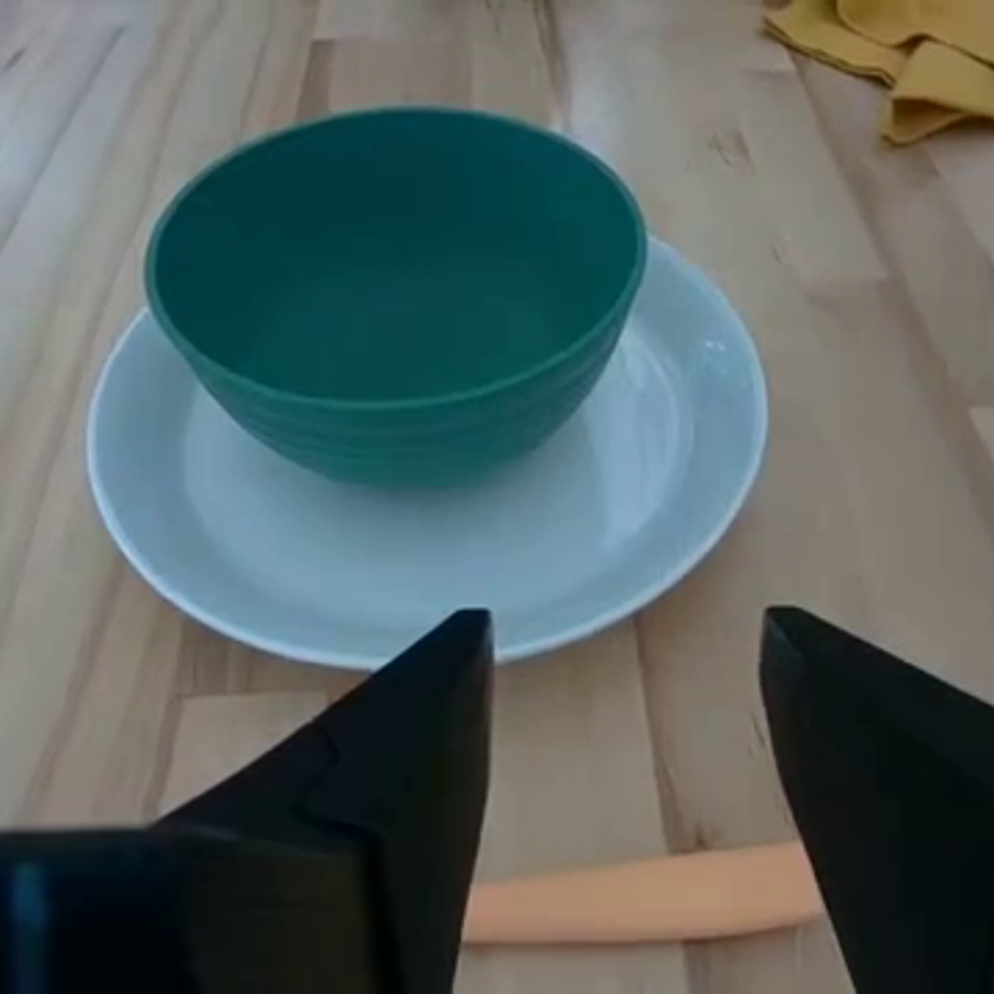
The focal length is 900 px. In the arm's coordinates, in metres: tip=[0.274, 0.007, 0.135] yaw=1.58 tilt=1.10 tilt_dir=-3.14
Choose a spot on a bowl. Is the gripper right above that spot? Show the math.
Bowl: at (398, 277)
Spot straight below the gripper: (597, 986)
Offset right in the picture ≈ -0.068 m
Offset up in the picture ≈ 0.227 m
Picture right, in the arm's axes = (cos(yaw), sin(yaw)) = (cos(1.58), sin(1.58)) = (-0.009, 1.000)
Picture up, in the arm's axes = (-sin(yaw), cos(yaw)) = (-1.000, -0.009)
Move = offset right · picture right + offset up · picture up = -0.068 · (-0.009, 1.000) + 0.227 · (-1.000, -0.009) = (-0.226, -0.070) m
Goal = tip + move = (0.274, 0.007) + (-0.226, -0.070) = (0.048, -0.063) m
Length of the move = √((-0.226)² + (-0.070)²) = 0.237 m
Lined up (within 0.02 m)? 0.237 ≥ 0.02, so no
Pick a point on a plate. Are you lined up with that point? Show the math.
Plate: at (688, 456)
Spot straight below the gripper: (597, 986)
Offset right in the picture ≈ 0.035 m
Offset up in the picture ≈ 0.159 m
Picture right, in the arm's axes = (cos(yaw), sin(yaw)) = (cos(1.58), sin(1.58)) = (-0.009, 1.000)
Picture up, in the arm's axes = (-sin(yaw), cos(yaw)) = (-1.000, -0.009)
Move = offset right · picture right + offset up · picture up = 0.035 · (-0.009, 1.000) + 0.159 · (-1.000, -0.009) = (-0.159, 0.034) m
Goal = tip + move = (0.274, 0.007) + (-0.159, 0.034) = (0.115, 0.041) m
Length of the move = √((-0.159)² + 0.034²) = 0.163 m
Lined up (within 0.02 m)? 0.163 ≥ 0.02, so no
